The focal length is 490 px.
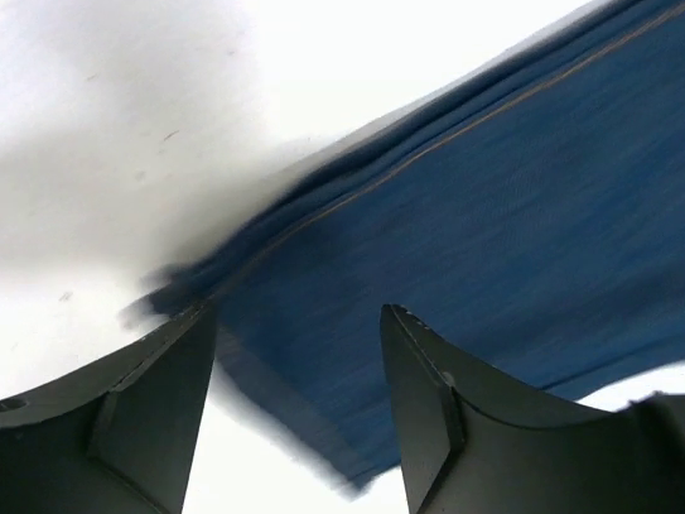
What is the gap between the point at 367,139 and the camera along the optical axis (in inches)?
5.78

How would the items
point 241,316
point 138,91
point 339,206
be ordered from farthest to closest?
point 241,316 > point 339,206 > point 138,91

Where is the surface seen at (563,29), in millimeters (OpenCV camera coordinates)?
(58, -60, 134)

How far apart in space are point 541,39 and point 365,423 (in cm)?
17.8

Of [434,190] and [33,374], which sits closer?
[434,190]

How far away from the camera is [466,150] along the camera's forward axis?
0.502ft

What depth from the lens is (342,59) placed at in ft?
0.431

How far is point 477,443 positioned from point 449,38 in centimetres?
10.6

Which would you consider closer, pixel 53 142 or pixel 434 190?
pixel 53 142

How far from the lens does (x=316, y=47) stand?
129 mm

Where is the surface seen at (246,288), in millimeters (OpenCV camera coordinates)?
(-35, 11, 177)

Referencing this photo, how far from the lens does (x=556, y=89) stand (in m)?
0.143

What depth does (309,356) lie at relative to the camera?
0.203 metres

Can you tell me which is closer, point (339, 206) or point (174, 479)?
point (174, 479)

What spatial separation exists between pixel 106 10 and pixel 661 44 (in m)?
0.145

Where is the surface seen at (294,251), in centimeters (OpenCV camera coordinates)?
(-1.7, -0.2, 16.9)

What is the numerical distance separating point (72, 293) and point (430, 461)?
14.0cm

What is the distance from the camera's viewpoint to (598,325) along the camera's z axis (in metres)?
0.208

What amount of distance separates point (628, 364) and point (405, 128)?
165mm

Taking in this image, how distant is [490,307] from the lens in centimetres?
19.7

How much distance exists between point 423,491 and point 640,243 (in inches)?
5.39

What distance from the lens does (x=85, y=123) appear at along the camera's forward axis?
13.2 centimetres

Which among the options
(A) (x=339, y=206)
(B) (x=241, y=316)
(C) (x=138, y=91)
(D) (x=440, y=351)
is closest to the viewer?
(D) (x=440, y=351)
